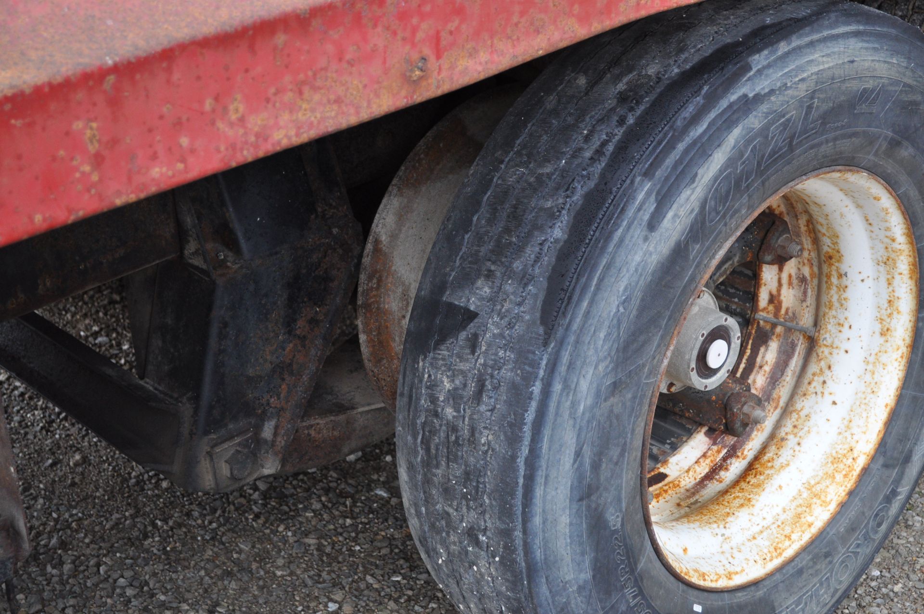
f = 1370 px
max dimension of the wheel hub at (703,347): 0.14 m.
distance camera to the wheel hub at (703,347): 2.09 m.
